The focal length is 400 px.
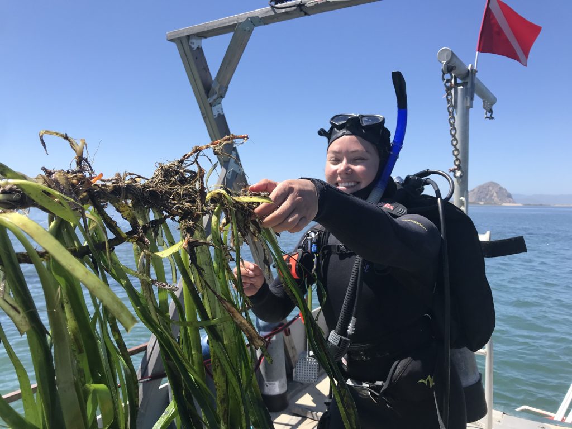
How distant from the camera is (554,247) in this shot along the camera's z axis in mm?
27922

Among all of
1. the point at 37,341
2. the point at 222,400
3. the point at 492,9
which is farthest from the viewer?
the point at 492,9

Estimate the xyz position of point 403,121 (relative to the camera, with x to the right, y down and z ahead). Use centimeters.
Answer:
(67, -54, 228)

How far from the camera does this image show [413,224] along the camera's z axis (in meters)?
1.59

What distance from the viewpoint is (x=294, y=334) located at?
454cm

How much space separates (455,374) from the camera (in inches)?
72.0

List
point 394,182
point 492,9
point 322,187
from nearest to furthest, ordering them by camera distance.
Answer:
point 322,187 < point 394,182 < point 492,9

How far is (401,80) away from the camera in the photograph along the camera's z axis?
2305 millimetres

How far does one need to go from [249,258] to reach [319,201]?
9230 millimetres

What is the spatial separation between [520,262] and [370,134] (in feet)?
77.3

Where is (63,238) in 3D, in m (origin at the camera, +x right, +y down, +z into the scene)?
(-0.41, 0.04, 0.72)

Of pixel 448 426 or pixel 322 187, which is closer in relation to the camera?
pixel 322 187

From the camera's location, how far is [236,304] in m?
0.98

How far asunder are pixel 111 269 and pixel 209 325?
23cm

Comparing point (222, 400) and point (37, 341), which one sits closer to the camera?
point (37, 341)

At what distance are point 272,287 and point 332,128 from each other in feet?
3.27

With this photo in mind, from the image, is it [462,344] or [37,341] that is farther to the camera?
[462,344]

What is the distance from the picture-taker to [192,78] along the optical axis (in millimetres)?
3010

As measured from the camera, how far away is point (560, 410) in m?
4.43

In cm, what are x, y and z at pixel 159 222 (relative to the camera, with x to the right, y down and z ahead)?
(-29, 2, 89)

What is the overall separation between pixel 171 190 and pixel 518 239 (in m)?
2.26

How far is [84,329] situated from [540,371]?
9216 mm

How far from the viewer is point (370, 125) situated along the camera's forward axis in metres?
2.14
